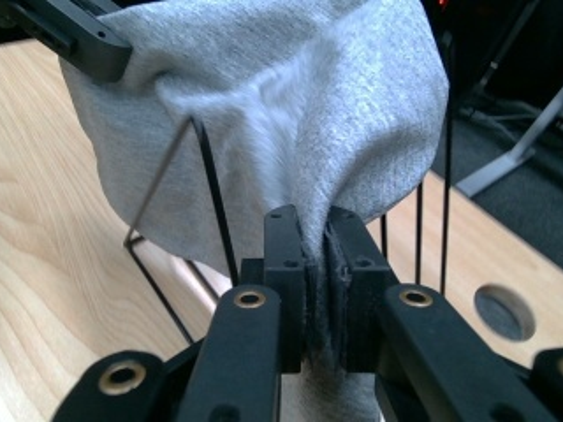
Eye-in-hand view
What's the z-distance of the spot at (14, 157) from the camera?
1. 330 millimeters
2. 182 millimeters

1

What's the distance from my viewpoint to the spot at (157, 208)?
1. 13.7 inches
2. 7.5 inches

2

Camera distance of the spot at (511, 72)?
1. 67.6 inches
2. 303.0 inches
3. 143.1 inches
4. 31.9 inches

1

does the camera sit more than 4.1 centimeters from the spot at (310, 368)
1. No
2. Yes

2

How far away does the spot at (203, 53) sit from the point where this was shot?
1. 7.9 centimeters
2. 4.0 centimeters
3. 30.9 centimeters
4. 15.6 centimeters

4

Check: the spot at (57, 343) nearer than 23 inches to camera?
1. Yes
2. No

1

